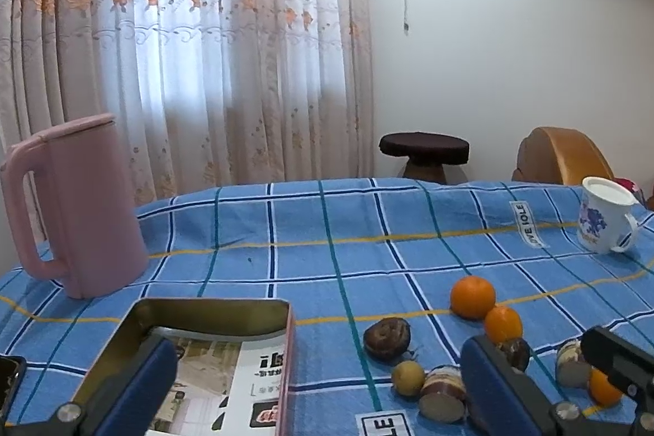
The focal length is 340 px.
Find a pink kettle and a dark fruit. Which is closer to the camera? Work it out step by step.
Pink kettle: at (72, 205), depth ~ 32.2 cm
Dark fruit: at (385, 337), depth ~ 26.9 cm
Comparison: 26.9 < 32.2
Closer: dark fruit
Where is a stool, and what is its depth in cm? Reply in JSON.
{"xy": [423, 150], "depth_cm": 201.5}
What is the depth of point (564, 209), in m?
0.47
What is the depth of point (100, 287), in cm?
36.4
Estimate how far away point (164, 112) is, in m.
1.08
